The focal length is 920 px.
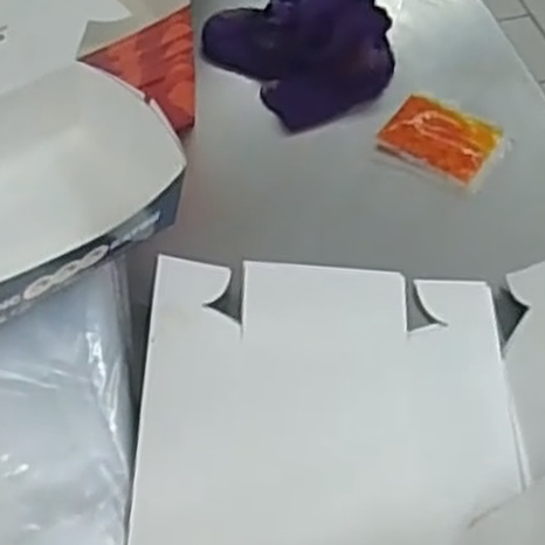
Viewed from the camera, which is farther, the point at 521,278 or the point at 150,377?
the point at 521,278

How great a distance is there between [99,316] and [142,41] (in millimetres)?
186

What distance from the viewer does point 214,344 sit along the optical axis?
58.1cm

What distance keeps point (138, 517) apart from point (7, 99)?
26.3 centimetres

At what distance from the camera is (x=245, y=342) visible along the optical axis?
1.929ft

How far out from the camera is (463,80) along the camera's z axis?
73.9cm

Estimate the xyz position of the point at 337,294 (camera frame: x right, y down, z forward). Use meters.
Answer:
(0.043, 0.014, 0.617)

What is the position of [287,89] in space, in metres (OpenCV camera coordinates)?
(0.012, -0.143, 0.709)

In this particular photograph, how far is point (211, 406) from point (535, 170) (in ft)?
0.989

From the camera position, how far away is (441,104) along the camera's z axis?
0.707 metres

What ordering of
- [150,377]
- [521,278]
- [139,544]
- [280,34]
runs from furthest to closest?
[280,34] > [521,278] > [150,377] > [139,544]

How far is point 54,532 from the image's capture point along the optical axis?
1.605 ft

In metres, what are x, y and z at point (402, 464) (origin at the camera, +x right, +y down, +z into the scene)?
(0.075, 0.111, 0.549)

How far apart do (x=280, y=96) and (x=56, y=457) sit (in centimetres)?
33.3

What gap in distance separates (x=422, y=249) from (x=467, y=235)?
34mm

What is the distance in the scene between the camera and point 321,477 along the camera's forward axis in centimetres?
54.3

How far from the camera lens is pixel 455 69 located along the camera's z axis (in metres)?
0.744

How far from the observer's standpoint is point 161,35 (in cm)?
61.3

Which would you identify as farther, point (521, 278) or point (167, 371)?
point (521, 278)

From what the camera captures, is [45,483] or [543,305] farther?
[543,305]

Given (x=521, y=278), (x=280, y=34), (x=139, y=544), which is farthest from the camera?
(x=280, y=34)

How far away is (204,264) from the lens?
2.019 ft

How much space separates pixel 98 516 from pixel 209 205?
0.238m
